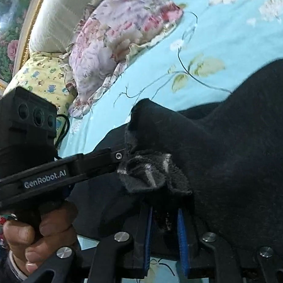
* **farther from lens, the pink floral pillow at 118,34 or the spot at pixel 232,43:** The pink floral pillow at 118,34
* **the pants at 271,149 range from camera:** 82 mm
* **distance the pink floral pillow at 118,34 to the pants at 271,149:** 455 mm
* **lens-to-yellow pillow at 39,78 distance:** 631 mm
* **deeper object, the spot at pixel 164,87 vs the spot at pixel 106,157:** The spot at pixel 164,87
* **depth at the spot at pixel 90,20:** 465 mm
